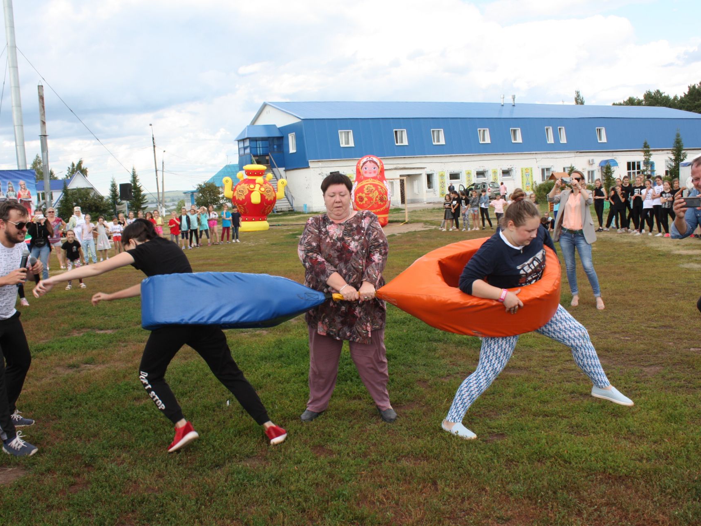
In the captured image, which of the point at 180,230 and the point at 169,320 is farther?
the point at 180,230

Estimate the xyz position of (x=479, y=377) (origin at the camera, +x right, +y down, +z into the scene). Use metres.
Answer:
(1.02, 0.90, 4.55)

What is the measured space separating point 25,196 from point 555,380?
24.5 metres

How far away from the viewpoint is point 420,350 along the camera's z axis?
6939mm

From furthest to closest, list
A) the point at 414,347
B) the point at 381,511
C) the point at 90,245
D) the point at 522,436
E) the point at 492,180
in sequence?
the point at 492,180 > the point at 90,245 > the point at 414,347 > the point at 522,436 > the point at 381,511

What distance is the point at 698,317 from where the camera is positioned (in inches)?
309

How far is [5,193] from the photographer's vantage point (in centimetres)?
2445

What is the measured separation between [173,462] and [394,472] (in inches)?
65.8

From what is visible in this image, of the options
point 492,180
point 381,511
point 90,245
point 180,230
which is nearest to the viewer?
point 381,511

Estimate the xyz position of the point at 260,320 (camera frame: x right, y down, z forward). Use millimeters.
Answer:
(-703, 445, 4461)

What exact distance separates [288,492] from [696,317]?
650cm

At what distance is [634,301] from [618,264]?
4591 millimetres

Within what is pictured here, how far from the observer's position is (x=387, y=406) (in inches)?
195

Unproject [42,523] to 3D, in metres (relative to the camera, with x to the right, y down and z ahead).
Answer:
(-1.92, 1.62, 3.54)

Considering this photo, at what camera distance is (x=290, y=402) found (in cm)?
539

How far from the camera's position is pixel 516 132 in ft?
159

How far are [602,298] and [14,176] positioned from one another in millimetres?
24175

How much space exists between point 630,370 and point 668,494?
2459 mm

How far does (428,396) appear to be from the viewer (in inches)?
212

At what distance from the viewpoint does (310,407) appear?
5.06m

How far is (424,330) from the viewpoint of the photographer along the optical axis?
311 inches

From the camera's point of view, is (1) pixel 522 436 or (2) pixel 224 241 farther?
(2) pixel 224 241
